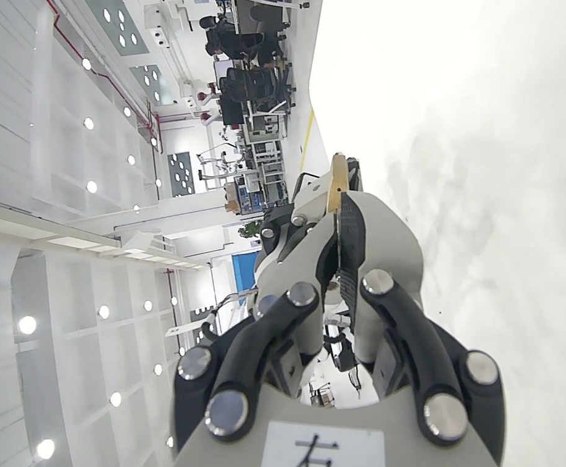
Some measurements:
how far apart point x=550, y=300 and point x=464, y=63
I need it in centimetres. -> Point x=550, y=300 and point x=464, y=63 are 16.1 cm apart.
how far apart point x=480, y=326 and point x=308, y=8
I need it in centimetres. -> Point x=480, y=326 and point x=308, y=8 are 335.1 cm apart.
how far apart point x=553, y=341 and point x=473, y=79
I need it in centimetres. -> Point x=553, y=341 and point x=473, y=79 are 17.7 cm apart.
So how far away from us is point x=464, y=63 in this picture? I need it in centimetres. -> The estimated depth of point x=464, y=63 from the camera is 17.3 cm.
